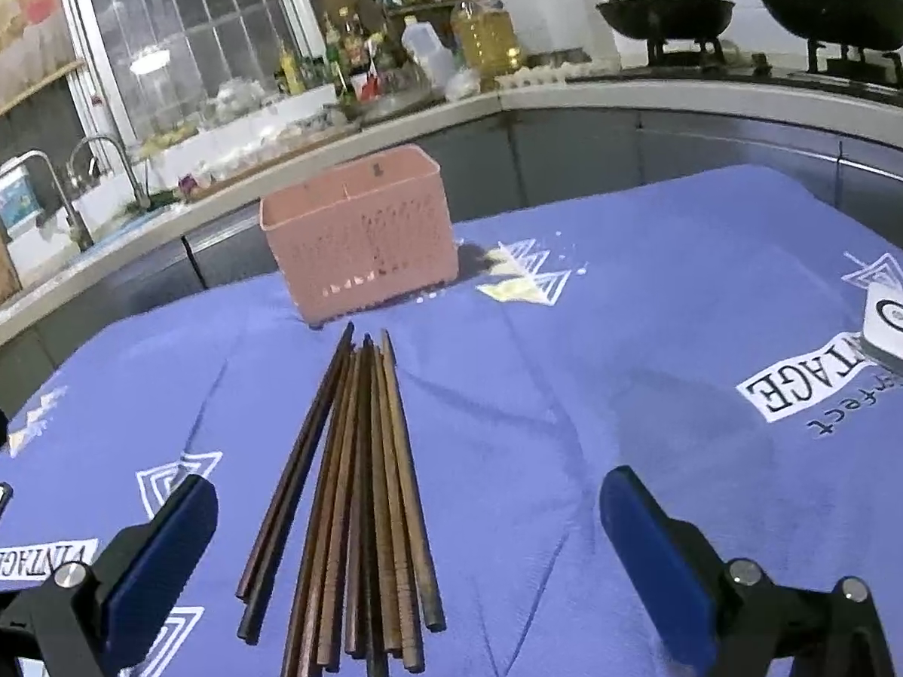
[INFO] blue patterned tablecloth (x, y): (629,323)
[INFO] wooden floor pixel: not found
